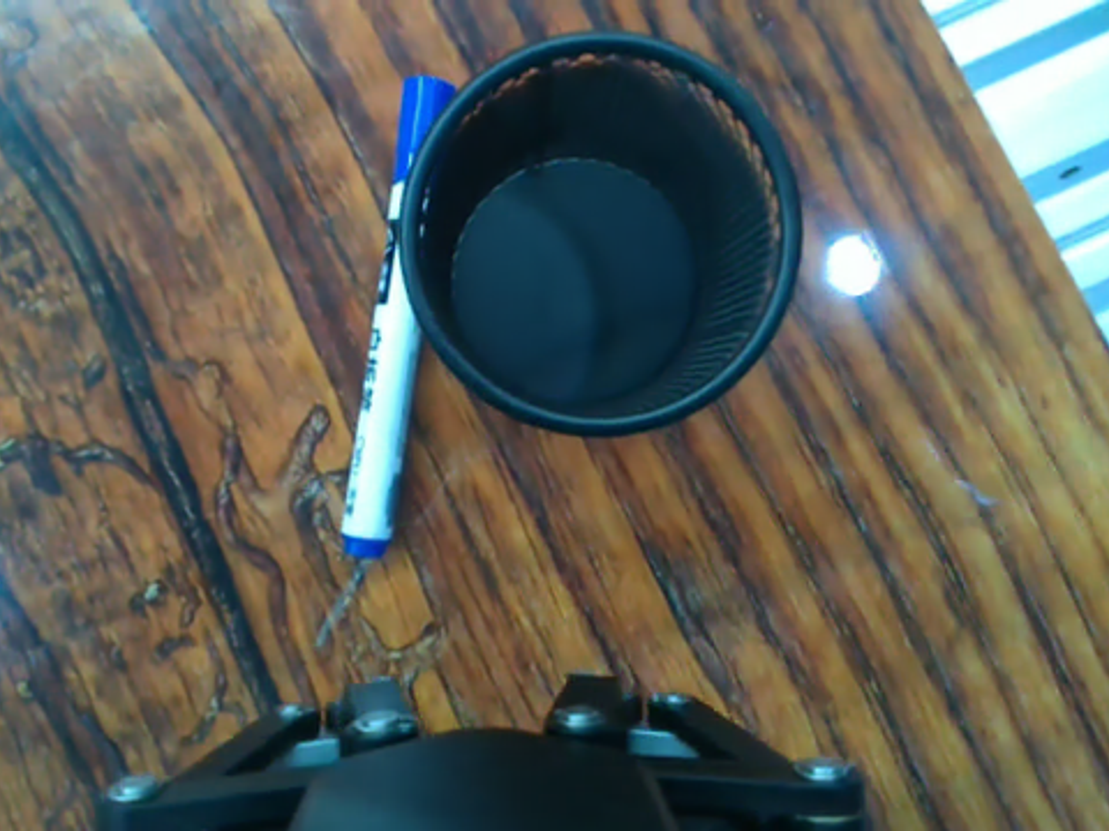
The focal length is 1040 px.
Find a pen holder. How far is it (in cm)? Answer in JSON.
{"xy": [601, 208], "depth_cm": 32.5}
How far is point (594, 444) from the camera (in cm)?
32.8
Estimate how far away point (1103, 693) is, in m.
0.33
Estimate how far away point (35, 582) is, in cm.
33.0
